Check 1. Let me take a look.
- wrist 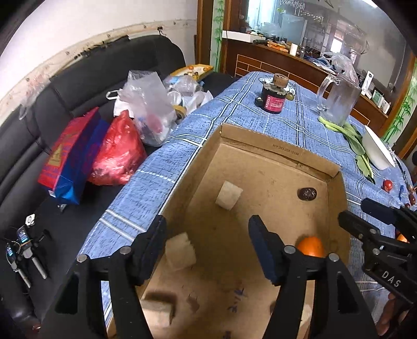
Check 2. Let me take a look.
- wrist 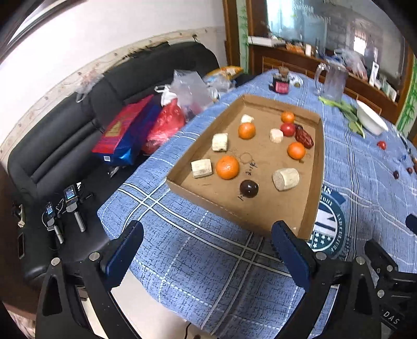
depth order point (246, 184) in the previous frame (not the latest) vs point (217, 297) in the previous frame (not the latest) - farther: point (246, 184) in the previous frame (not the latest)
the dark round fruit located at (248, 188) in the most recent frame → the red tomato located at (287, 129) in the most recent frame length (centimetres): 17
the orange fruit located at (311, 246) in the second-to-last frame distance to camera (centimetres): 13
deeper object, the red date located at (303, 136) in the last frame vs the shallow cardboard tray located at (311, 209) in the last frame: red date
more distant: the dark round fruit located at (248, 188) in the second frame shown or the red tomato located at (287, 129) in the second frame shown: red tomato
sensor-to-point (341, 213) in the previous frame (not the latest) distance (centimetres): 12
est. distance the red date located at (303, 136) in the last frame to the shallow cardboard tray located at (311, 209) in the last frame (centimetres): 16
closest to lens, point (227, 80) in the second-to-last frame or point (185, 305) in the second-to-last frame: point (185, 305) in the second-to-last frame
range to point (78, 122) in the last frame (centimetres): 67
